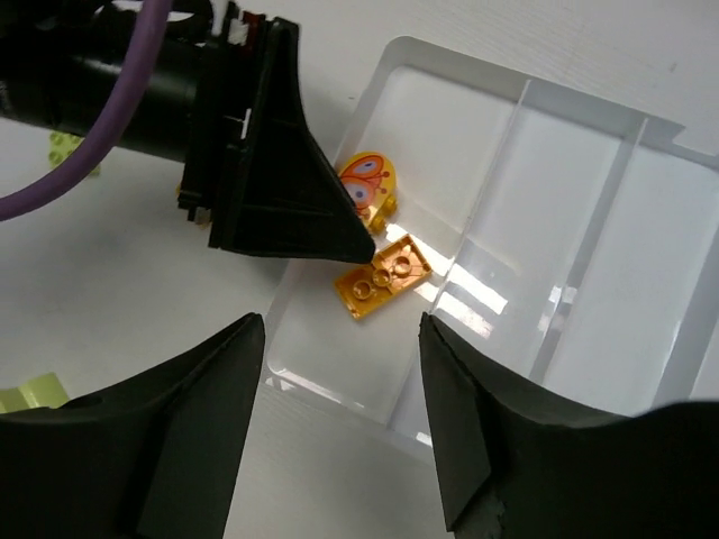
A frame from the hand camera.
Viewing this photo on a small screen that starts at the top and scrolls down, which of the yellow-green lego located at 63,143 or the translucent orange lego located at 398,266 comes into view first? the yellow-green lego
If the yellow-green lego located at 63,143 were knocked straight sideways toward the closer of the photo's left and right edges, which edge would it head for, left or right? left
The arm sets a ruler down so it separates the yellow-green lego located at 63,143 from the translucent orange lego located at 398,266. Which side of the ruler is the yellow-green lego located at 63,143 on in the image, left or right? left
